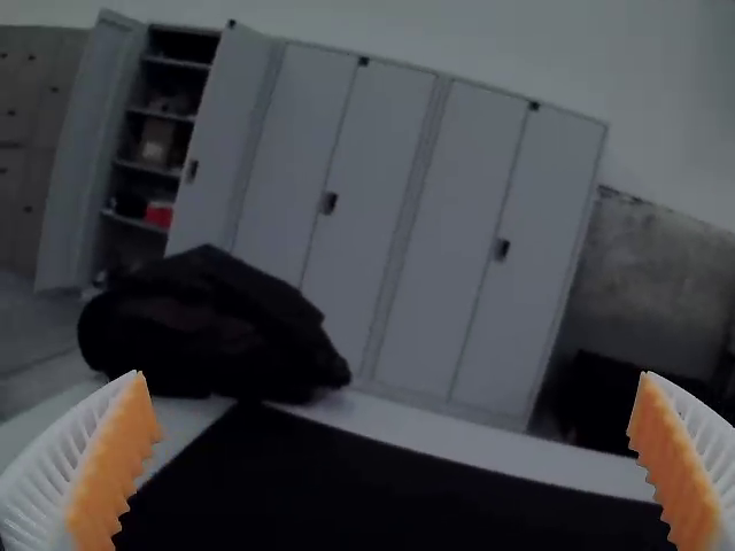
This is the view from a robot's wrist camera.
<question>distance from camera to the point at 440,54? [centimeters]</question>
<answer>394.2 cm</answer>
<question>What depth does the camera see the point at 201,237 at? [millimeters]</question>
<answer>3526 mm</answer>
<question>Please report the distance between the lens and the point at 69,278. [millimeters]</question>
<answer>3867 mm</answer>
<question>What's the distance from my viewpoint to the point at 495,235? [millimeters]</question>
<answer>3563 mm</answer>
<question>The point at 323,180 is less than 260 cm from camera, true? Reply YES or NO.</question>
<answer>NO</answer>
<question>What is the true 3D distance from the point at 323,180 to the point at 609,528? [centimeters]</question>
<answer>311.3 cm</answer>
